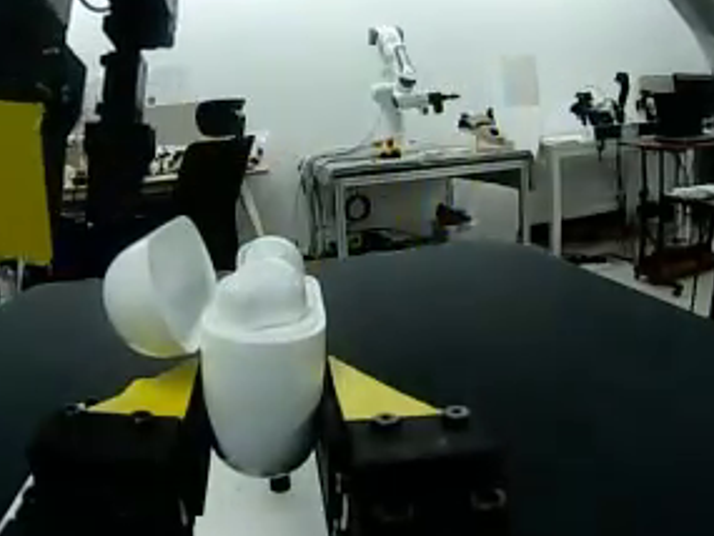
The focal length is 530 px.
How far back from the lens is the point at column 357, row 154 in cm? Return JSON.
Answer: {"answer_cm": 265.6}
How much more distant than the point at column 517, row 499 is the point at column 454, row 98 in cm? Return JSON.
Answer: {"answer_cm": 246.3}
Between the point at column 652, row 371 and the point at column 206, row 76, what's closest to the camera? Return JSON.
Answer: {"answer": "point at column 652, row 371"}
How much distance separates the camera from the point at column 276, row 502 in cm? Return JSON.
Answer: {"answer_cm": 24.4}
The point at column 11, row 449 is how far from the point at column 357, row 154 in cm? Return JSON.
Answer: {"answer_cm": 249.3}
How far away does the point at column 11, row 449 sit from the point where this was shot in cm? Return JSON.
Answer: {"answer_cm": 27.5}
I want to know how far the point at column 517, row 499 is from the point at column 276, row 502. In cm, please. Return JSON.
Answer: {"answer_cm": 11.9}
